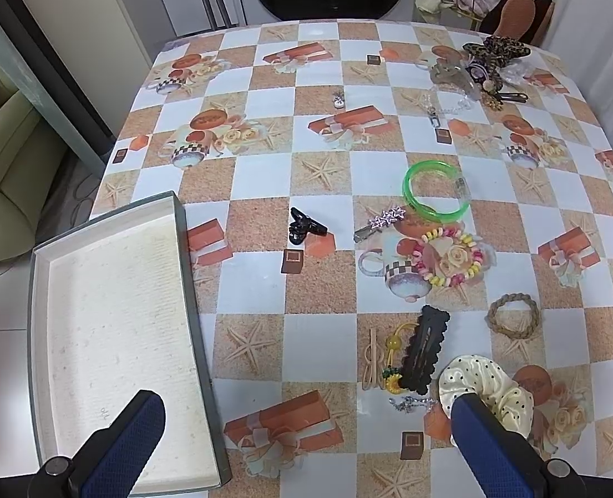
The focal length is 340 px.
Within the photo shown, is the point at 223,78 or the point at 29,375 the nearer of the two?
the point at 29,375

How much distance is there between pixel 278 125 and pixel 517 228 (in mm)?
312

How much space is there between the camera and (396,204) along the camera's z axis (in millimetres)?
355

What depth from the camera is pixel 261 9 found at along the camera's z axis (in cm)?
95.9

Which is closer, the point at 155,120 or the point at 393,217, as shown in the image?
the point at 393,217

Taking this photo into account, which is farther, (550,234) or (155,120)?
(155,120)

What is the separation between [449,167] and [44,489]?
0.422 metres

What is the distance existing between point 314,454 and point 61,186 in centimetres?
146.2

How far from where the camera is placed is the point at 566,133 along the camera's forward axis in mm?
398

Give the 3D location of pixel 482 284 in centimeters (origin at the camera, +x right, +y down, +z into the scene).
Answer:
(17.6, 3.1, 31.1)

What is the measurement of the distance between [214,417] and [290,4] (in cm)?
115.7

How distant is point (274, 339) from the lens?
0.995 feet

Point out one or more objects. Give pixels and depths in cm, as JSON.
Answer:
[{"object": "shallow grey tray", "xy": [120, 338], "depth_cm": 30.7}, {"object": "satin polka-dot scrunchie", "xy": [491, 388], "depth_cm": 24.7}, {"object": "bench", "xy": [258, 183], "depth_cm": 37.9}]

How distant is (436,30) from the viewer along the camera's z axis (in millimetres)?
499

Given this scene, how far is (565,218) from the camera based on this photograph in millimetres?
337

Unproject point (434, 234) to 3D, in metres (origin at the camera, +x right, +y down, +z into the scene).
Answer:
(0.130, -0.017, 0.331)

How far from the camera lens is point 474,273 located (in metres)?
0.315

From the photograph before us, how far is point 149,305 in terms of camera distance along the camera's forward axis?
32.1 centimetres
